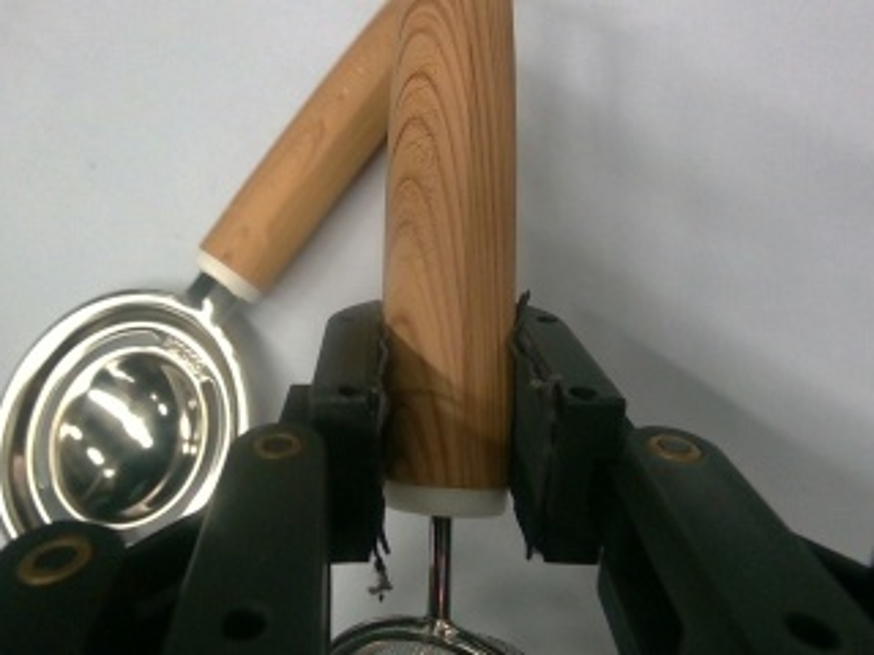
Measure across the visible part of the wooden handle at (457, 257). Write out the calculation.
Physical size ≈ 2.2 cm
Endpoints: (385, 255), (513, 259)
Apparent size = √((513 - 385)² + (259 - 255)²) = 128 px
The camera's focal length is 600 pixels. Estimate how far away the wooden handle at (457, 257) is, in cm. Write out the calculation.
Depth = focal length · physical size / apparent size = 600 · 2.2 / 128 = 10.3 cm
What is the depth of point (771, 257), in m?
0.129
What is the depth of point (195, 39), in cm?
18.7
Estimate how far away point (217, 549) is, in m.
0.056
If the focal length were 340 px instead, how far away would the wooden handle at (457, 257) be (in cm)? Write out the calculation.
Depth = focal length · physical size / apparent size = 340 · 2.2 / 128 = 5.8 cm
